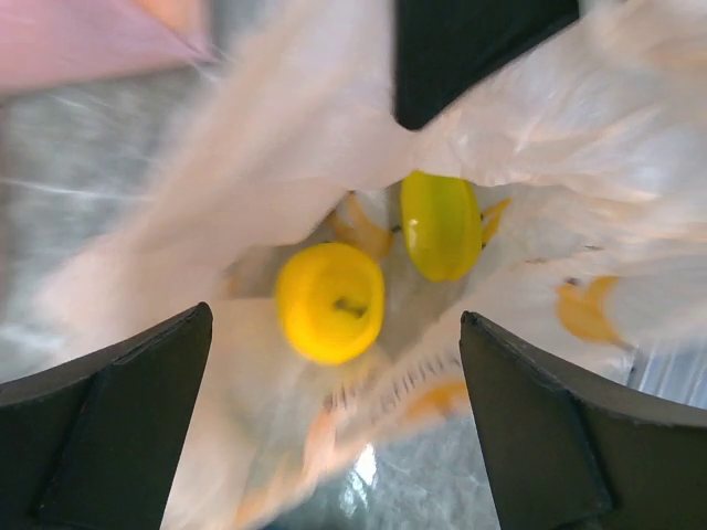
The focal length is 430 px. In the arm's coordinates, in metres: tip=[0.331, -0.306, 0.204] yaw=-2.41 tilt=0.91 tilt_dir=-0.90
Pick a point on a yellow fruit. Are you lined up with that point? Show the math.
Yellow fruit: at (329, 292)
Spot straight below the gripper: (328, 301)
Offset right in the image ~ 0.001 m
Offset up in the image ~ 0.006 m
Image right, in the arm's axes = (cos(yaw), sin(yaw)) = (cos(-2.41), sin(-2.41)) = (-0.744, -0.668)
Image up, in the arm's axes = (-sin(yaw), cos(yaw)) = (0.668, -0.744)
Move = offset right * image right + offset up * image up = 0.001 * (-0.744, -0.668) + 0.006 * (0.668, -0.744) = (0.003, -0.005) m
New position = tip + move = (0.331, -0.306) + (0.003, -0.005) = (0.334, -0.311) m
Length of the move = sqrt(0.003**2 + (-0.005)**2) = 0.006 m
Lined up (within 0.02 m)? 0.006 < 0.02, so yes
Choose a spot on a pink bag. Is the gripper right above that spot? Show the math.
Pink bag: at (55, 41)
Spot straight below the gripper: (328, 301)
Offset right in the image ~ -0.151 m
Offset up in the image ~ 0.141 m
Image right, in the arm's axes = (cos(yaw), sin(yaw)) = (cos(-2.41), sin(-2.41)) = (-0.744, -0.668)
Image up, in the arm's axes = (-sin(yaw), cos(yaw)) = (0.668, -0.744)
Move = offset right * image right + offset up * image up = -0.151 * (-0.744, -0.668) + 0.141 * (0.668, -0.744) = (0.207, -0.004) m
New position = tip + move = (0.331, -0.306) + (0.207, -0.004) = (0.538, -0.310) m
Length of the move = sqrt(0.207**2 + (-0.004)**2) = 0.207 m
Lined up (within 0.02 m)? 0.207 >= 0.02, so no
